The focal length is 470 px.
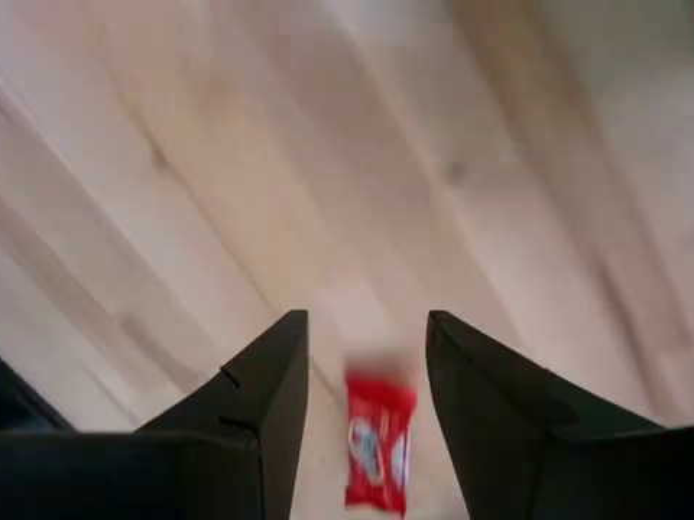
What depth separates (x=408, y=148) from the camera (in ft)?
0.571

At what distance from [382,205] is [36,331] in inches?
8.57

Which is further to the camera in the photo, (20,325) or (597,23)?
(20,325)

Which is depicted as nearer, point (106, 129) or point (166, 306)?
point (106, 129)

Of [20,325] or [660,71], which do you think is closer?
[660,71]

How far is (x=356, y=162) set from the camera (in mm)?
181

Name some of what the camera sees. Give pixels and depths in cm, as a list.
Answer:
- red candy [379,435]: 22.7 cm

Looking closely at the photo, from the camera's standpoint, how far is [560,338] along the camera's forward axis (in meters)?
0.200

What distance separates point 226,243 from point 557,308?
0.143m

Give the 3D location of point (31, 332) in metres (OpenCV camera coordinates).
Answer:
(-0.184, 0.042, 0.268)

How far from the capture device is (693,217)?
166 millimetres

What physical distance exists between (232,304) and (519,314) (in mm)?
130

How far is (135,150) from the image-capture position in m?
0.197

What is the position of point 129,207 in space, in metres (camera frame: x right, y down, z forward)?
(-0.099, -0.024, 0.212)

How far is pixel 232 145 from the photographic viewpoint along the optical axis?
18.7 centimetres

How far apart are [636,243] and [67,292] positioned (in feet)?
0.872

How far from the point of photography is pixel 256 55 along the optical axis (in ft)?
0.552

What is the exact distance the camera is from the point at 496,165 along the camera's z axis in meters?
0.171
